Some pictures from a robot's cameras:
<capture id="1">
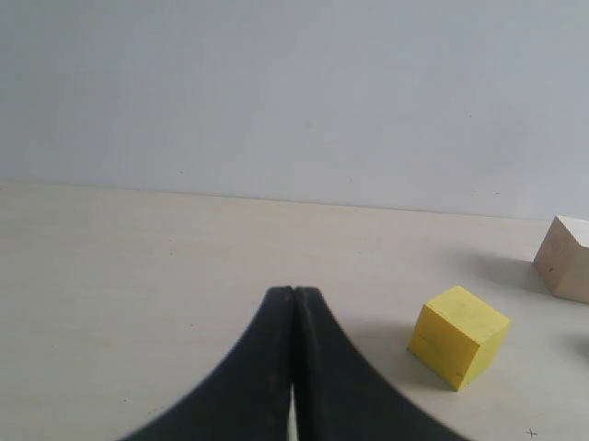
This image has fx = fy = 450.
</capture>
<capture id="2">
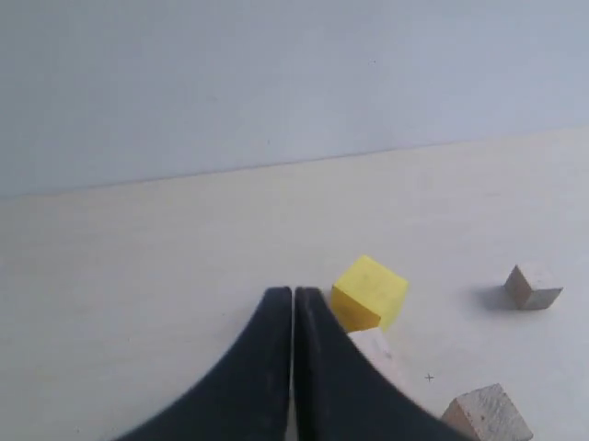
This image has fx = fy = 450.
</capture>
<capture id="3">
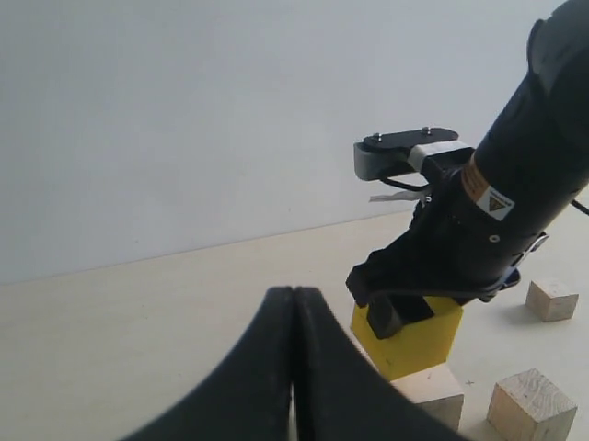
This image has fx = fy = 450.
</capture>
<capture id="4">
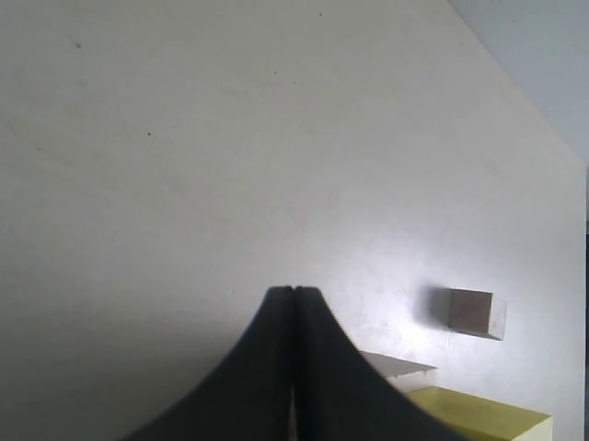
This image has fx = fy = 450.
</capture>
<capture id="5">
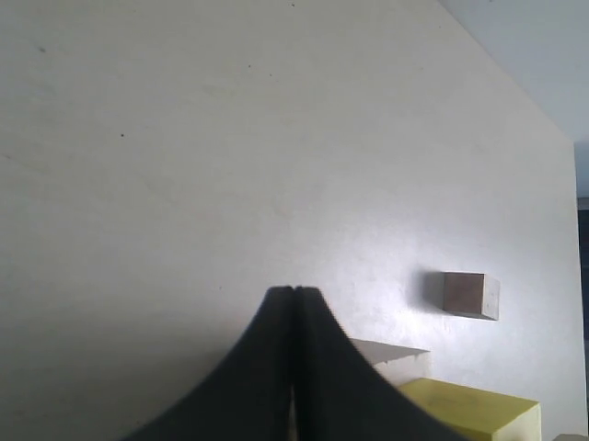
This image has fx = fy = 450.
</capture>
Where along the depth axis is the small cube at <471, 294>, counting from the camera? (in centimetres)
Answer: 44.1 cm
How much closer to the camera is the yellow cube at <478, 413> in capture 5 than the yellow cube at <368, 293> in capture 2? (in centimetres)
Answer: 27.7 cm
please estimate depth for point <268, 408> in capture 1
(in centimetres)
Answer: 6.5 cm
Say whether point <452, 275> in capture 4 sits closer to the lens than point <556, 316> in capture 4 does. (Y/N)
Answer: Y
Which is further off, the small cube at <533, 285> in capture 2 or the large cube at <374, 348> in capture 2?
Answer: The small cube
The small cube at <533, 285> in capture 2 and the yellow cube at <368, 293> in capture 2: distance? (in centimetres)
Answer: 20.6 cm
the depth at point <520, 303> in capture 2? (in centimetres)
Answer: 54.6 cm
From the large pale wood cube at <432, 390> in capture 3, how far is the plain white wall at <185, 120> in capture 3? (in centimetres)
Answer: 47.9 cm
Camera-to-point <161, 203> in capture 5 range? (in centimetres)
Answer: 23.4 cm
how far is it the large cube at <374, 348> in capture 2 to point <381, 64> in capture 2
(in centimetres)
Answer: 42.1 cm
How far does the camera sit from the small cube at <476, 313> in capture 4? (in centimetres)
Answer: 43.8 cm
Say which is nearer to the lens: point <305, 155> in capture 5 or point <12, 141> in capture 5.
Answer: Point <12, 141> in capture 5
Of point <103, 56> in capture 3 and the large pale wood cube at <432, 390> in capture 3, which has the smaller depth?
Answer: The large pale wood cube at <432, 390> in capture 3
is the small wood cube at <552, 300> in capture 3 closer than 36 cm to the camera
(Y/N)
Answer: N
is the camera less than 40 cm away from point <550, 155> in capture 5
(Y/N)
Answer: N
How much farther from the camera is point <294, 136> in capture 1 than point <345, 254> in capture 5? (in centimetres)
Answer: 29.8 cm
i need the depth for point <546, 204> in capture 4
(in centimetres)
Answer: 71.8 cm
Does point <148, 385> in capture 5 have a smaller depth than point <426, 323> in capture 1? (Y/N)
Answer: Y
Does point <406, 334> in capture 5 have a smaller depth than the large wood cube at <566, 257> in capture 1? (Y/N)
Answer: Y
